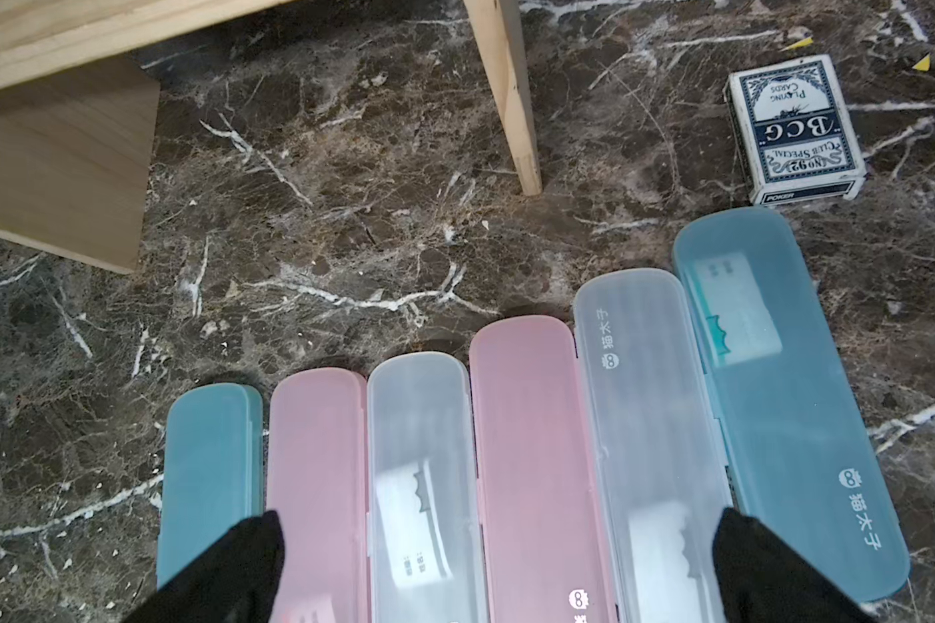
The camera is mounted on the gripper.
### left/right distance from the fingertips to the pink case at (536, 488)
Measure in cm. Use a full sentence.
The sideways correction needed to align the end effector with the pink case at (536, 488) is 2.7 cm to the right.

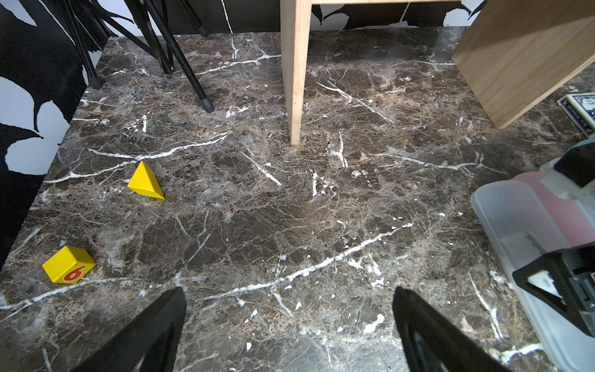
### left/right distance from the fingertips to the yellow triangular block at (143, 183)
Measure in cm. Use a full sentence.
The sideways correction needed to align the end effector with the yellow triangular block at (143, 183) is 20.7 cm to the left.

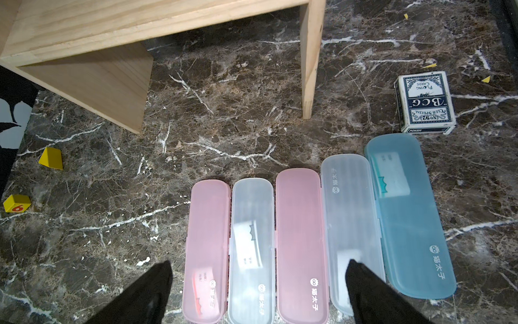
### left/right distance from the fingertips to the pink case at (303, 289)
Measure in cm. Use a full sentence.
The sideways correction needed to align the end effector with the pink case at (303, 289) is 6.8 cm to the right.

